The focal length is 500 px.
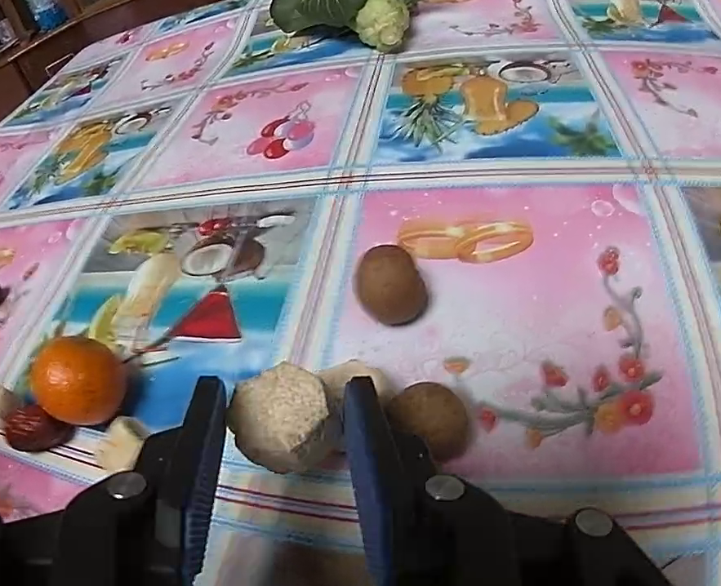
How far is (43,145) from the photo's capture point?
1.240 feet

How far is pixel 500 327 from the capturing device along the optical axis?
0.164 m

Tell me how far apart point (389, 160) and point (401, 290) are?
0.100 meters

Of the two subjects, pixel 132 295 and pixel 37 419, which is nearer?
pixel 37 419

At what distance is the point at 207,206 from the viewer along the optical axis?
24.3 centimetres

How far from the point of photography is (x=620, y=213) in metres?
0.186

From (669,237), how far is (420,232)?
0.104 meters

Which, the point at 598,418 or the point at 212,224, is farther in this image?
the point at 212,224

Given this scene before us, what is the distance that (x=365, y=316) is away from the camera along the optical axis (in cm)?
17.8

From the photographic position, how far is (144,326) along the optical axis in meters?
0.196

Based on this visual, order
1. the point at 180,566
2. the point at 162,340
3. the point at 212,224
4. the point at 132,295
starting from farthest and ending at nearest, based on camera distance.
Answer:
the point at 212,224
the point at 132,295
the point at 162,340
the point at 180,566

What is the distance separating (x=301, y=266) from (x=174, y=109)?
0.745ft

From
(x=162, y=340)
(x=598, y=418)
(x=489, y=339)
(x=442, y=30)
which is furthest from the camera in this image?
(x=442, y=30)

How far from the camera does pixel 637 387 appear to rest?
0.139 m

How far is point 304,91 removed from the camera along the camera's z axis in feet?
1.026

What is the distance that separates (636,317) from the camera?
155 millimetres

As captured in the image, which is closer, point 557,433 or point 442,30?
point 557,433

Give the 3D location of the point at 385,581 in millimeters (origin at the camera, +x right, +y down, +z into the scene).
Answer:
(6, 46, 71)

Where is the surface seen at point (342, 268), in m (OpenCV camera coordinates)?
(-0.007, -0.010, 0.196)

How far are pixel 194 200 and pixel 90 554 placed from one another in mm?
216

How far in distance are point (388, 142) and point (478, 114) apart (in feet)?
0.176

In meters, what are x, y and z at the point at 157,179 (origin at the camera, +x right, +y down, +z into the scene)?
(-0.120, -0.068, 0.277)

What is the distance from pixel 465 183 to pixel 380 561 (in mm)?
174
